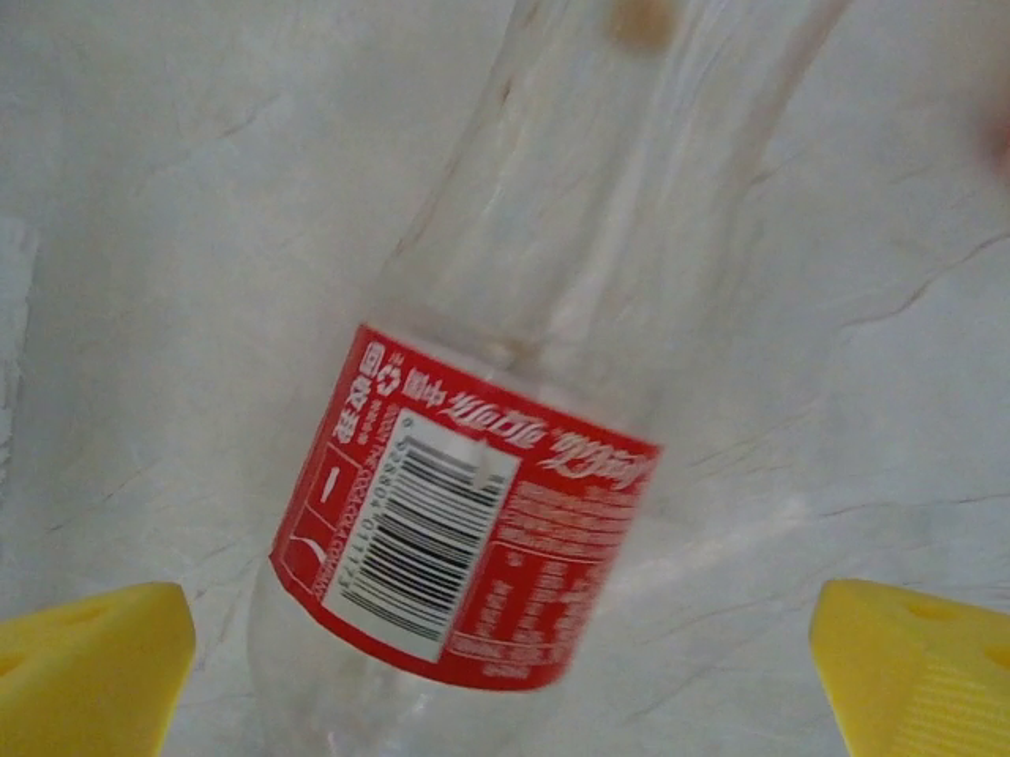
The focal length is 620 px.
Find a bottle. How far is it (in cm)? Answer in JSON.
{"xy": [482, 461], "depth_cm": 9.1}
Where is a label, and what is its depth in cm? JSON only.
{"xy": [450, 535], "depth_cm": 9.1}
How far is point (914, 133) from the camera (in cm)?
15.8
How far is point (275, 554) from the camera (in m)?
0.108
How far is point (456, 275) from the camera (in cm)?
14.8
